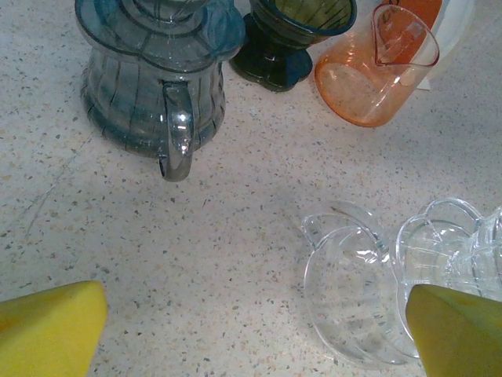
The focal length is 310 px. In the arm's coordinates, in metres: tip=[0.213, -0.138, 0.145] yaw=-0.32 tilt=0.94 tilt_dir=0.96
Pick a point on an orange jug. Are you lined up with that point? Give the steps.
Orange jug: pixel (369, 78)
Spot straight below the gripper: (183, 311)
Offset right in the picture: about 0.194 m
Offset up in the picture: about 0.266 m
Picture right, in the arm's axes = (cos(yaw), sin(yaw)) = (cos(-0.32), sin(-0.32)) = (0.949, -0.315)
Picture up, in the arm's axes = (-sin(yaw), cos(yaw)) = (0.315, 0.949)
Move = offset right * picture right + offset up * picture up = 0.194 * (0.949, -0.315) + 0.266 * (0.315, 0.949) = (0.268, 0.191) m
Goal = tip + move = (0.213, -0.138) + (0.268, 0.191) = (0.481, 0.053) m
Length of the move = sqrt(0.268^2 + 0.191^2) = 0.329 m
Lined up (within 0.02 m)? 0.329 >= 0.02, so no
